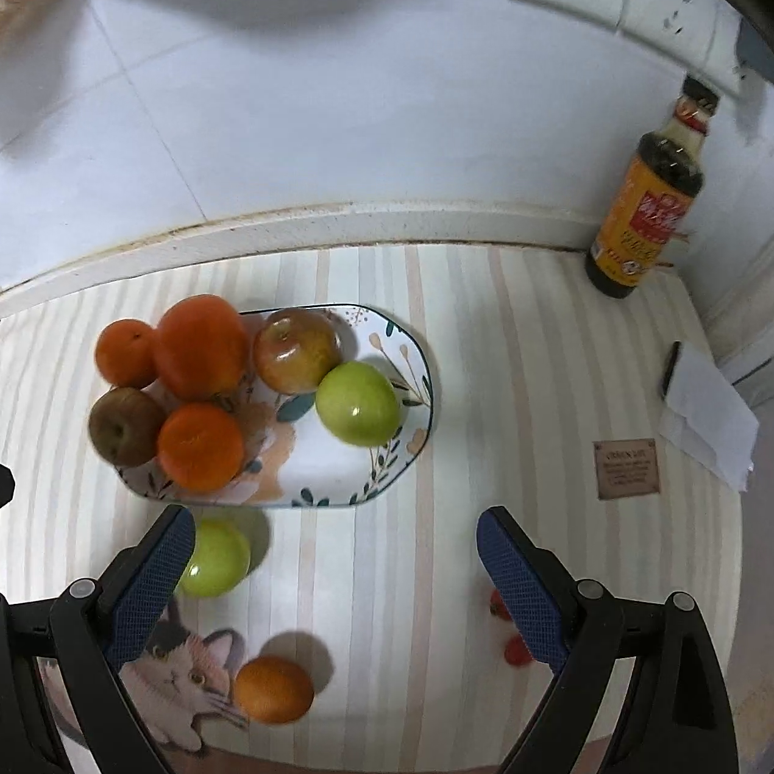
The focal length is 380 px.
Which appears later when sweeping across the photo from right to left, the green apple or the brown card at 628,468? the green apple
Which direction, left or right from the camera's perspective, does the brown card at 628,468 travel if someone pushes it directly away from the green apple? right
